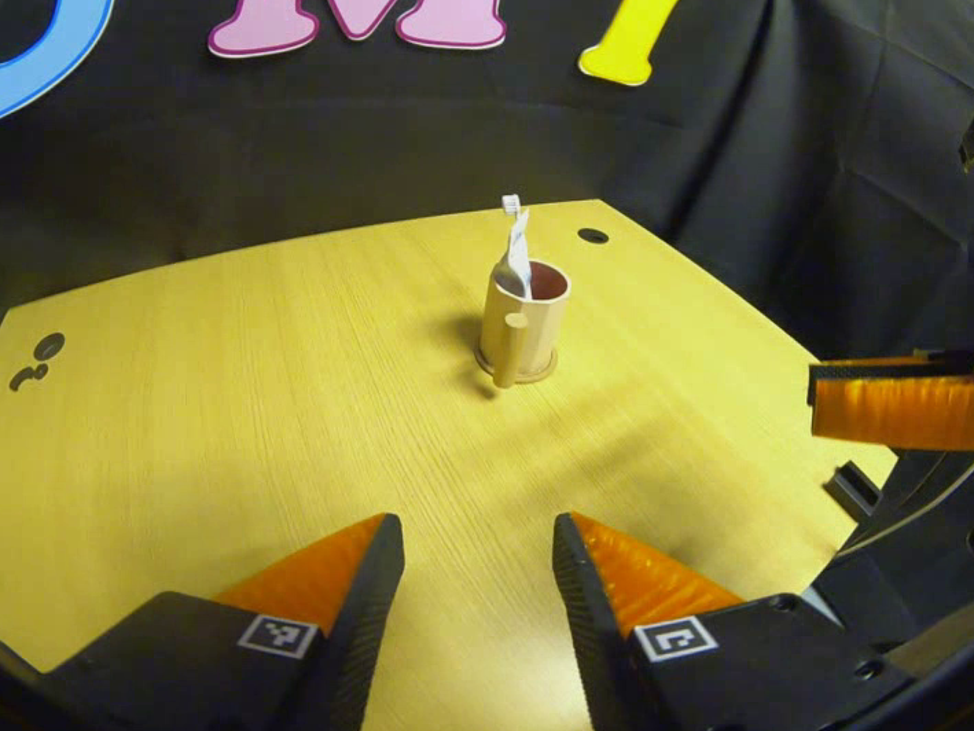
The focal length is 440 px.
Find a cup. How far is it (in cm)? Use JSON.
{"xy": [517, 349], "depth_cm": 36.1}
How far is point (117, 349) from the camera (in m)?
0.375
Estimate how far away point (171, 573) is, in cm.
21.7
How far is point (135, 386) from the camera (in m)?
0.344
